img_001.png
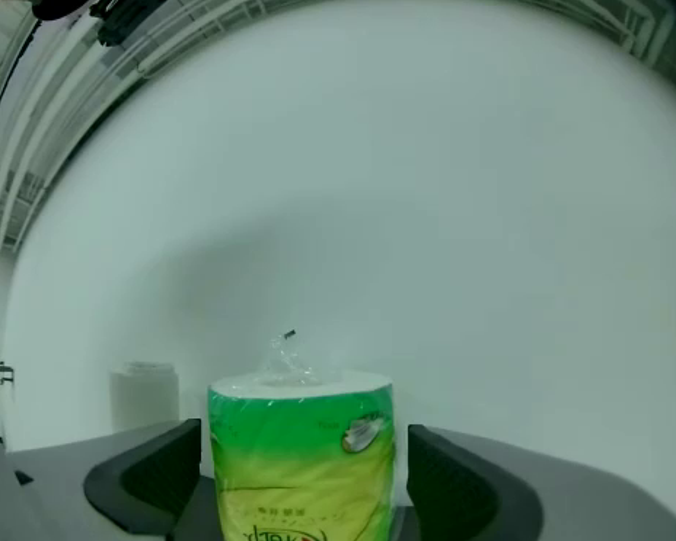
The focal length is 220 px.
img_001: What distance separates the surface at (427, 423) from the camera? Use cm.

Around 12.1 cm.

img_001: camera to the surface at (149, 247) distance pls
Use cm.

Around 22.6 cm.

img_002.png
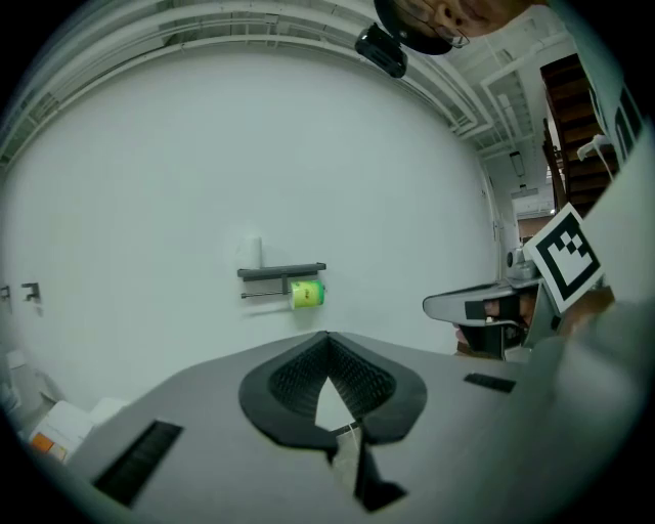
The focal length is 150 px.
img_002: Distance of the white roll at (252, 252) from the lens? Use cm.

Around 46.3 cm.

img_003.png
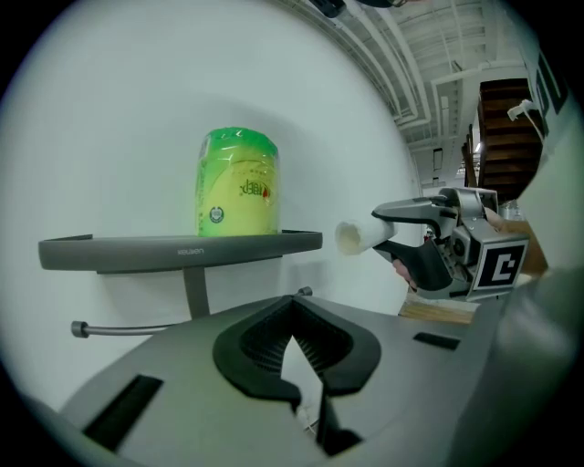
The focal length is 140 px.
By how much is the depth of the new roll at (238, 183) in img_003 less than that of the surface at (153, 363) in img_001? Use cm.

5.4 cm.

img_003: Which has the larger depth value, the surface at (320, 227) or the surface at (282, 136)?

The surface at (320, 227).

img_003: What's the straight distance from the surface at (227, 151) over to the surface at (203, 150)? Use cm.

Around 3.2 cm.

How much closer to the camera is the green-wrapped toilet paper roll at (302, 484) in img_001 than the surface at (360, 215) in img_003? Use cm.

36.5 cm.

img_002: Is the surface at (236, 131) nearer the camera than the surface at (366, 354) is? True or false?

False.

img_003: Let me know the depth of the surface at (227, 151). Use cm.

Around 10.3 cm.

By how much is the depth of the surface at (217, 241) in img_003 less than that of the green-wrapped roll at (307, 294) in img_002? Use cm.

38.7 cm.

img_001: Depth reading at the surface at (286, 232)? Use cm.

Around 18.8 cm.

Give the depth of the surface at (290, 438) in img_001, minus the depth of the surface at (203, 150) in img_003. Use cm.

-5.3 cm.

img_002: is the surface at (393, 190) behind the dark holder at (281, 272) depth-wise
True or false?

True.

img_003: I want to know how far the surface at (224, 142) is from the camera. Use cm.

Around 10.3 cm.

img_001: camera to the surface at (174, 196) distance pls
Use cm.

Around 24.8 cm.

